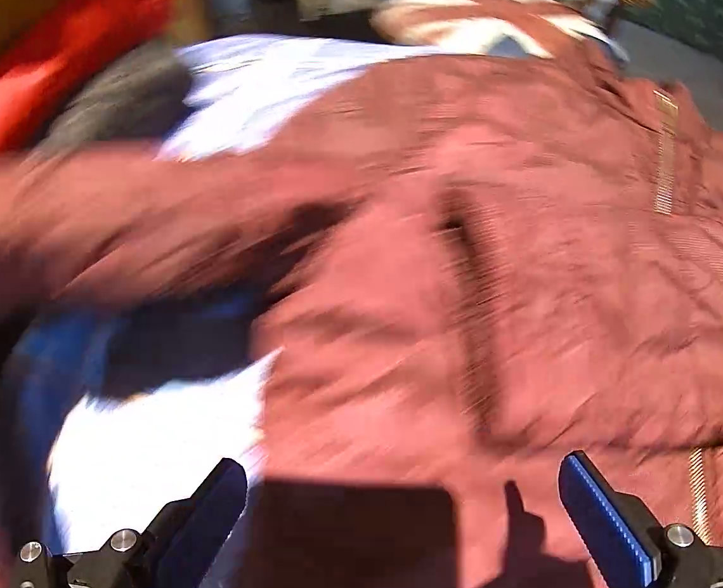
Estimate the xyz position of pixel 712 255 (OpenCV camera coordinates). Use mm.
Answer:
(213, -33, 168)

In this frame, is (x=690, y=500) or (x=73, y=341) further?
(x=73, y=341)

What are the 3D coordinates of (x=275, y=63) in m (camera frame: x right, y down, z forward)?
(-0.087, -0.223, 0.324)

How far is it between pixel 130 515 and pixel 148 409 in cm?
5.8

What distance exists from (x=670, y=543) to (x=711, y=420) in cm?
13.1

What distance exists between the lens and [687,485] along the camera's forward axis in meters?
0.122

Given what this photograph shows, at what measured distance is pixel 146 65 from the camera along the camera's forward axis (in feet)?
0.765

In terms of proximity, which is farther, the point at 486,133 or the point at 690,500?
the point at 486,133

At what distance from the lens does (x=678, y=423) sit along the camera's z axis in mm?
129

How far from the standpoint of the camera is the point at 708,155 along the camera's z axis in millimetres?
218

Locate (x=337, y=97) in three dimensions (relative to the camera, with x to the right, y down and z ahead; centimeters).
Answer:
(-1.8, -13.1, 23.6)

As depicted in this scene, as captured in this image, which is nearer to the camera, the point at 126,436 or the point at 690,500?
the point at 690,500

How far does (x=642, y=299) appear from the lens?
15.4 centimetres

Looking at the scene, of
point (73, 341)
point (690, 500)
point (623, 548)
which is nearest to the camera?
point (623, 548)

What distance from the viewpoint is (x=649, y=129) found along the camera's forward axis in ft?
0.741

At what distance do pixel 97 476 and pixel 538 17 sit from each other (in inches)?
27.84

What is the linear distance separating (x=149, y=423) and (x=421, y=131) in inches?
8.71

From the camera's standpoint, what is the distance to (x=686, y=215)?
19.0cm

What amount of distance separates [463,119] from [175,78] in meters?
0.230

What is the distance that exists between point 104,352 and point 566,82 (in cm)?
36.8

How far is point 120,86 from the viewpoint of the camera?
22.3 cm

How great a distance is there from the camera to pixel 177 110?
0.288 m

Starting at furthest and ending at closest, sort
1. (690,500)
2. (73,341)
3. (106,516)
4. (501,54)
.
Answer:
(501,54) > (73,341) > (106,516) > (690,500)
